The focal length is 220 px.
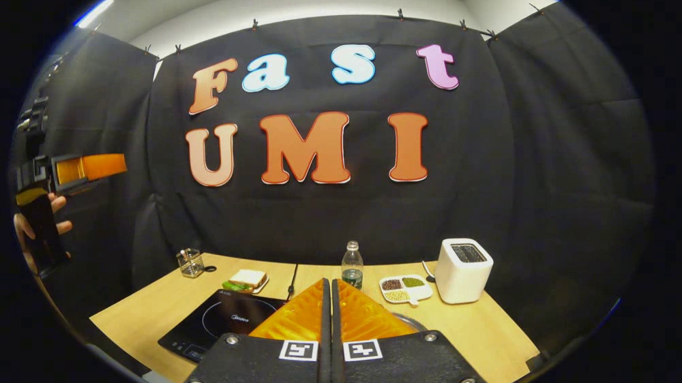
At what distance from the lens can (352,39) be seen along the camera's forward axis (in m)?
0.758

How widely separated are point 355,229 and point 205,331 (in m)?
0.648

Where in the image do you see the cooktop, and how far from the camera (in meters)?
[217,328], 0.323 meters

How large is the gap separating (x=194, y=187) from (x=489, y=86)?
1465 mm

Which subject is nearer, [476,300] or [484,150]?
[476,300]

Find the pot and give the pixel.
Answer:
(412,322)

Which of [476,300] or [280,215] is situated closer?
[476,300]

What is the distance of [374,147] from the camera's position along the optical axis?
0.796m

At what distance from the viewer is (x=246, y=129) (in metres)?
0.790

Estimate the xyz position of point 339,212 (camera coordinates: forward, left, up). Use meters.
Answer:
(0.818, 0.003, -0.089)

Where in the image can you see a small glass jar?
[188, 262]

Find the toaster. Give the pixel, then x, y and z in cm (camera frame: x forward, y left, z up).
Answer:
(463, 269), at (44.4, -30.3, -21.8)

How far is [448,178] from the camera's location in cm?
80.0

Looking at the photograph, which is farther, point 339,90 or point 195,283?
point 339,90

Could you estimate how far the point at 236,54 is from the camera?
75.3 cm

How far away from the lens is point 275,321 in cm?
8.7

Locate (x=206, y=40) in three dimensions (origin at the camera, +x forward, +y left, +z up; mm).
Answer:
(725, 713, 930)

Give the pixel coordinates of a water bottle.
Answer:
(352, 264)

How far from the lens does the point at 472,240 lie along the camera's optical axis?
22.91 inches

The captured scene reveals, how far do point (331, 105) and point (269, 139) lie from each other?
28.5 centimetres

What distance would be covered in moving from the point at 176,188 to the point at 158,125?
1.161ft

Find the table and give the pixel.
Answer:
[491, 337]

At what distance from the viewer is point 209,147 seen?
787mm
